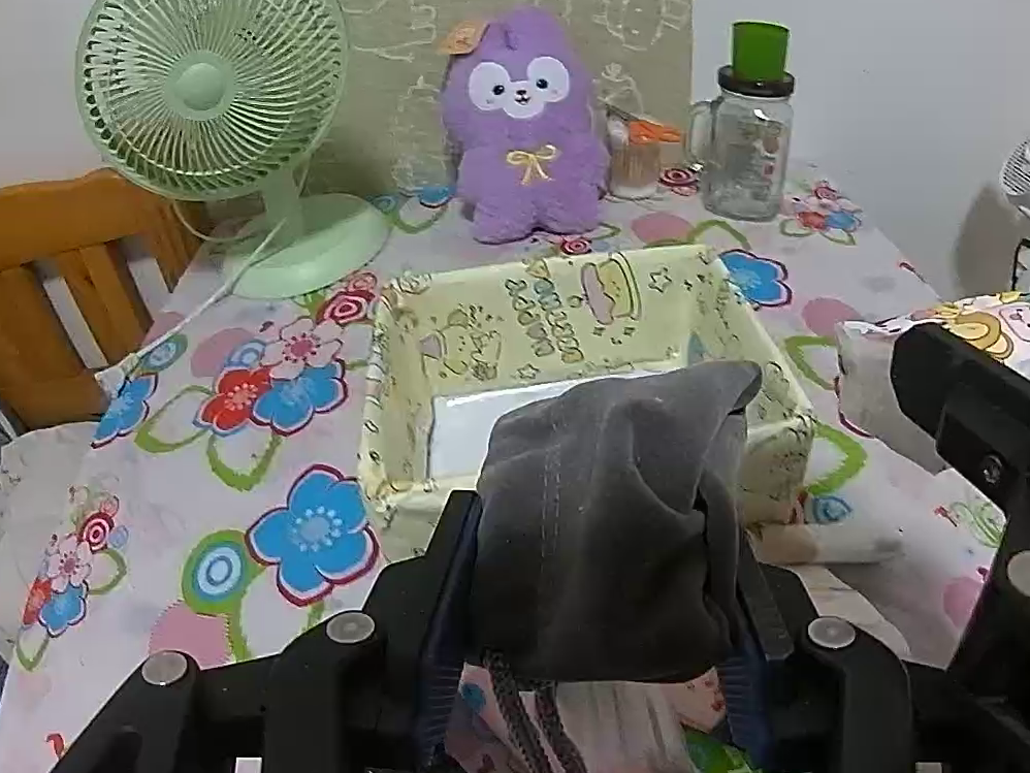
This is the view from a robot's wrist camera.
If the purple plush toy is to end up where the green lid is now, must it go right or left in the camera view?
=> Right.
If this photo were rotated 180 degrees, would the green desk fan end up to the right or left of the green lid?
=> Right.
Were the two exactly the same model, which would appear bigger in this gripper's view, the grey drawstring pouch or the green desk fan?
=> The grey drawstring pouch.
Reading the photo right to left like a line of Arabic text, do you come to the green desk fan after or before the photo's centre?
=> After.
